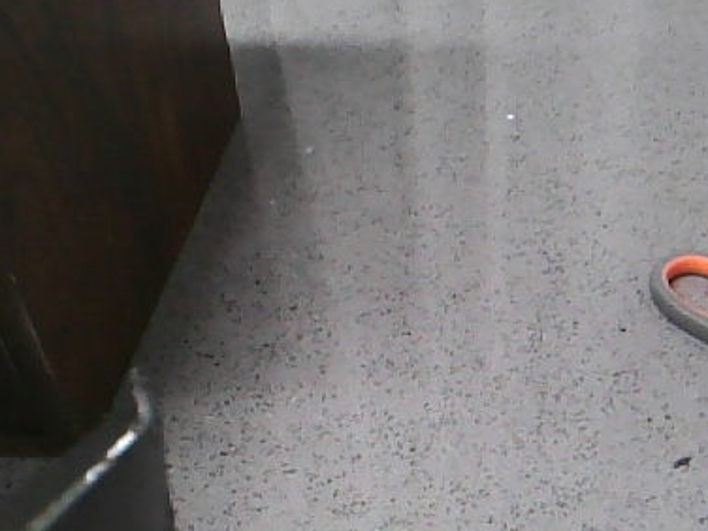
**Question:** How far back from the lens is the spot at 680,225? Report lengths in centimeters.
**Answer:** 44.0 cm

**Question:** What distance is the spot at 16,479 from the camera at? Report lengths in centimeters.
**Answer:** 36.8 cm

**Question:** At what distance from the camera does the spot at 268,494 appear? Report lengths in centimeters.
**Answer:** 35.0 cm

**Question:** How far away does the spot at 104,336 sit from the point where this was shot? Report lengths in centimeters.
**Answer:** 37.9 cm

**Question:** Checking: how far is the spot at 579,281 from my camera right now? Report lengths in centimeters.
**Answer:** 41.8 cm

